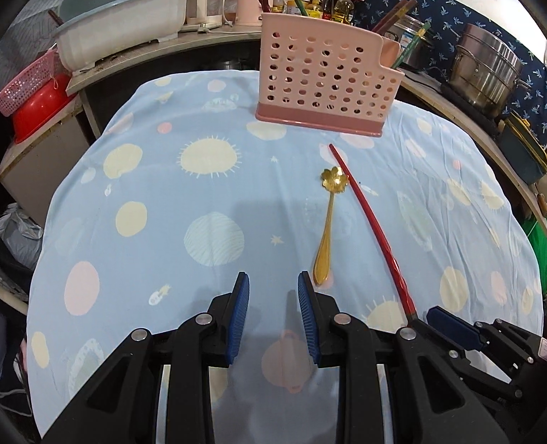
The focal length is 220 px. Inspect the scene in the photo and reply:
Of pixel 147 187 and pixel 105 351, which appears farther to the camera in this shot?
pixel 147 187

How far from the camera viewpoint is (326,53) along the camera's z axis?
190 millimetres

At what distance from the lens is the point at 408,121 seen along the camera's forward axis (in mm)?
302

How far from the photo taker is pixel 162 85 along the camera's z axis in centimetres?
30.1

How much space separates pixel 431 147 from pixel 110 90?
2.399 feet

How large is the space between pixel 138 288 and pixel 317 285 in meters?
0.133

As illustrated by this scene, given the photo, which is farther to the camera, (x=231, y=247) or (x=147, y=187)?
(x=147, y=187)

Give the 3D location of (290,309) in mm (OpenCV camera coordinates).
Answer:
(12, 60, 143)

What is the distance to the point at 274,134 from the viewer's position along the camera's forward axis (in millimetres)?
249

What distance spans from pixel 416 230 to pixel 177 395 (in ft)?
0.757

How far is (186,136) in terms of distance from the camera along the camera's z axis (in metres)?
0.232

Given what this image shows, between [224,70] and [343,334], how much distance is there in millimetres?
441

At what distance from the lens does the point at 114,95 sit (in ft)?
1.317

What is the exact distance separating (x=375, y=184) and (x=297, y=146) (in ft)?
0.319

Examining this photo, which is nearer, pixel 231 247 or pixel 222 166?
pixel 231 247

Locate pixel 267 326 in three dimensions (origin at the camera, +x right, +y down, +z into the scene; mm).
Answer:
(-4, 70, 135)

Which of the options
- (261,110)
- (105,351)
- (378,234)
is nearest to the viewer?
(105,351)

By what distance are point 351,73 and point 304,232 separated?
0.196 metres

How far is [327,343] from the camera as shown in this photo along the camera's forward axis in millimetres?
69

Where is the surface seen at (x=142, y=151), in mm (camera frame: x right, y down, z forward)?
(-152, -82, 213)

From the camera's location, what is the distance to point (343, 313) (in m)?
0.080

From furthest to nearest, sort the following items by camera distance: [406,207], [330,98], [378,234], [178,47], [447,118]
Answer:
[447,118] → [178,47] → [330,98] → [406,207] → [378,234]

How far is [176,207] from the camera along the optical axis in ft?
0.584
